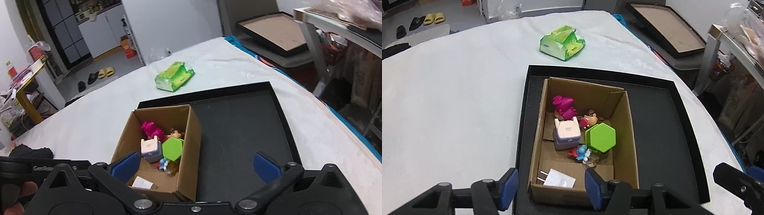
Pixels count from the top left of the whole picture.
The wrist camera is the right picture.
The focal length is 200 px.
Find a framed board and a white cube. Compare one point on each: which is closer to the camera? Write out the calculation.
Framed board: at (664, 28), depth ≈ 75.2 cm
White cube: at (566, 133), depth ≈ 34.2 cm
Depths: 34.2 < 75.2
Closer: white cube
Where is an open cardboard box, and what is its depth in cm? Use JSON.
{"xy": [630, 133], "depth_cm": 30.6}
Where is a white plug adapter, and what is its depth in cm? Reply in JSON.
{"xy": [558, 178], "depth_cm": 31.8}
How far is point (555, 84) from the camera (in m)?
0.360
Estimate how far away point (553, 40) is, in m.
0.530
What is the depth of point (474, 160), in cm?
35.9
